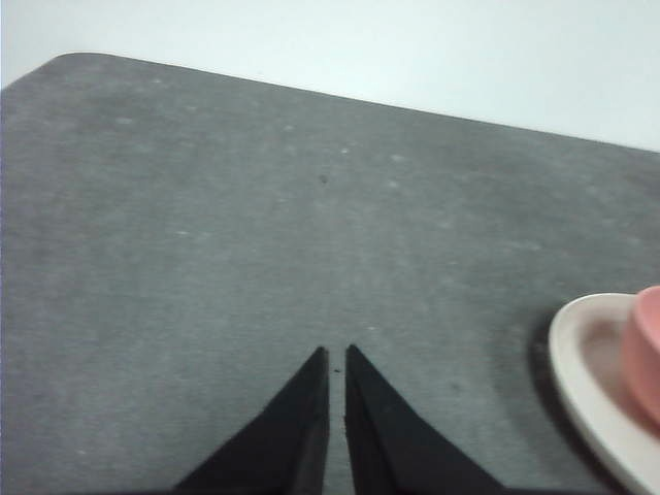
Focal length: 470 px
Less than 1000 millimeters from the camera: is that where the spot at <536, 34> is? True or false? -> True.
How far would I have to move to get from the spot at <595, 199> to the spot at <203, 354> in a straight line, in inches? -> 20.0 inches.
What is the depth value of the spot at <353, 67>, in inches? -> 26.7 inches.
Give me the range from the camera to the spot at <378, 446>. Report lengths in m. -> 0.077 meters.
